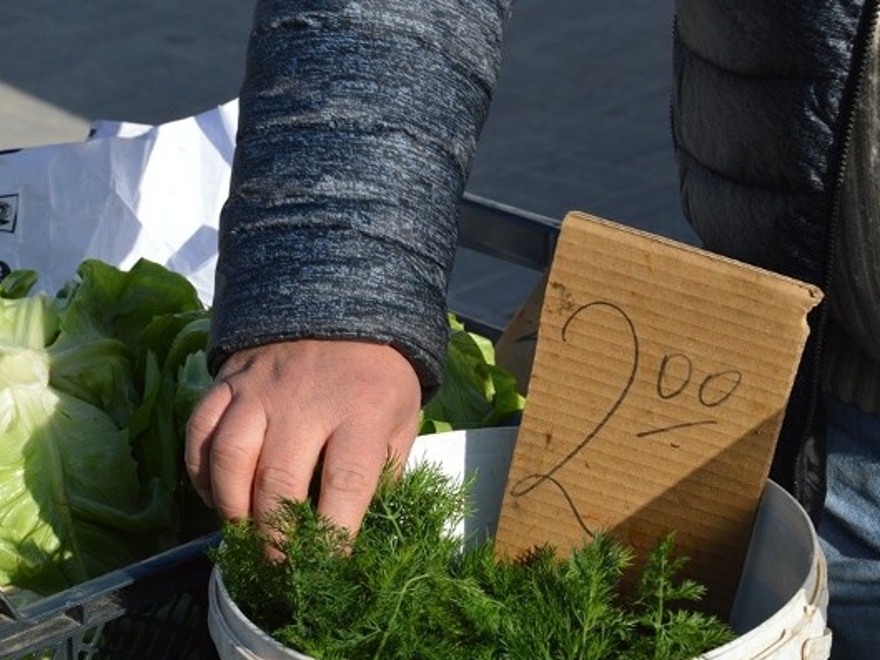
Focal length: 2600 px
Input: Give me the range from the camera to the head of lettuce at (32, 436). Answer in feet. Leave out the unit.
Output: 4.4
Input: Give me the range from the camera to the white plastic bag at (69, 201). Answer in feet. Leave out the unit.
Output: 5.1
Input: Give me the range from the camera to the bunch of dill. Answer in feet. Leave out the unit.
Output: 3.8
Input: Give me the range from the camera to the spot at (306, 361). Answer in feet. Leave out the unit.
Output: 3.8
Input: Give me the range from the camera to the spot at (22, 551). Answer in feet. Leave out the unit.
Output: 4.3
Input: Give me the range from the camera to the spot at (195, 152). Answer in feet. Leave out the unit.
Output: 5.2
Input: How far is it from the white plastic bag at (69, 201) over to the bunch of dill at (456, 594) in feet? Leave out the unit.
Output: 1.7
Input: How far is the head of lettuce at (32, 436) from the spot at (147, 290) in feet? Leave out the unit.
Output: 0.4
